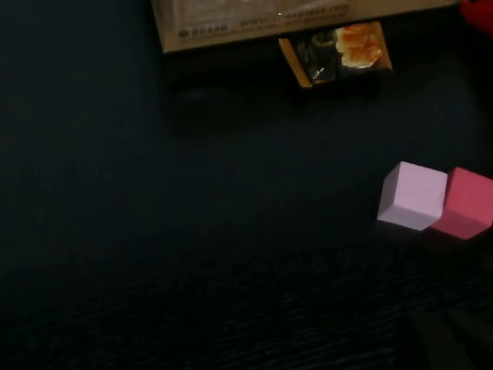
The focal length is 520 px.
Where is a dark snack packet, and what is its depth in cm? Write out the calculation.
Location: (324, 57)
Endpoints: (289, 64), (385, 43)
Apparent size = √((385 − 289)² + (64 − 43)²) = 98 px
True size ≈ 8.4 cm
Distance = focal length × true size ÷ apparent size = 520 × 8.4 ÷ 98 = 44.6 cm
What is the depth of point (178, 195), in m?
0.404
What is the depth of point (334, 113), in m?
0.439
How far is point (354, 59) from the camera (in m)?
0.437
